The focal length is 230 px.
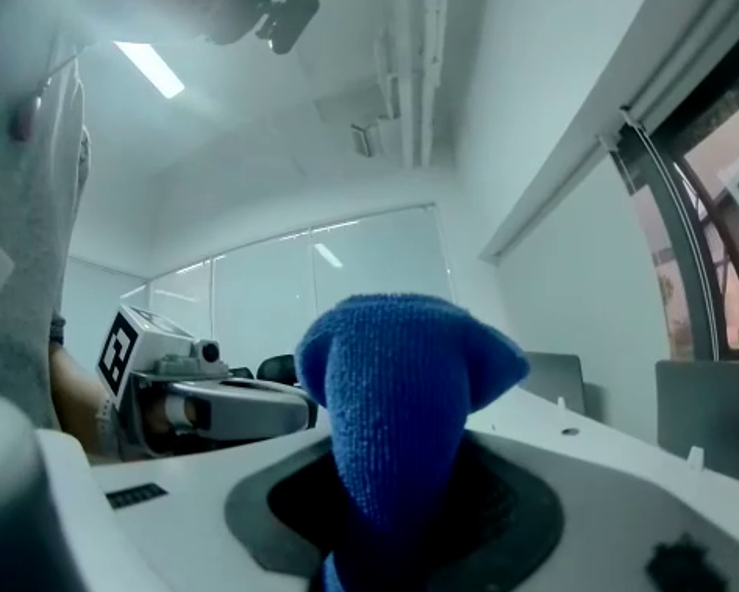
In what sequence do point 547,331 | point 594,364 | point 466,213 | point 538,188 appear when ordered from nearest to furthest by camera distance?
point 594,364, point 538,188, point 547,331, point 466,213

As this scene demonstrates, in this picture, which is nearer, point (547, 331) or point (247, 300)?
point (547, 331)

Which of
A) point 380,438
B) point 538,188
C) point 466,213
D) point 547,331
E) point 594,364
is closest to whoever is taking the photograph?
point 380,438

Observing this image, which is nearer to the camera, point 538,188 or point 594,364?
point 594,364

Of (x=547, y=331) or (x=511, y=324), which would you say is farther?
(x=511, y=324)

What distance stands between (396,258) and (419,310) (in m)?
1.90

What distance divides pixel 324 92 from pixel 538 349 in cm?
273.1

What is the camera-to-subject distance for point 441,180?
1.95m

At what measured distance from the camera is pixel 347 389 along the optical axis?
2.58 inches

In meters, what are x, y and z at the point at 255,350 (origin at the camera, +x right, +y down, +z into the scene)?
(-1.038, 0.482, 2.030)

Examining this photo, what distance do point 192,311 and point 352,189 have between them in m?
2.05

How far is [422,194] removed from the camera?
77.41 inches

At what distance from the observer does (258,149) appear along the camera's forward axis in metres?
2.33

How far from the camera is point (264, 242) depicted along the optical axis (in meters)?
2.19

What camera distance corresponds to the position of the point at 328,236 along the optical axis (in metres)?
2.07

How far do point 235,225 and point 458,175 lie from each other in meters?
2.24

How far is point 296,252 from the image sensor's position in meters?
2.10

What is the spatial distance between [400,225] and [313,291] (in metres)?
0.93

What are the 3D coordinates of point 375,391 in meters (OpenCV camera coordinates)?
(0.001, 0.026, 0.062)

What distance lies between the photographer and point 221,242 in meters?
2.30

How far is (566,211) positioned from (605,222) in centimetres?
24.3

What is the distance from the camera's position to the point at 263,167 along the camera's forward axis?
2351 mm

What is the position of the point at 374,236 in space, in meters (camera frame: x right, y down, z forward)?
(0.035, -0.507, 1.991)
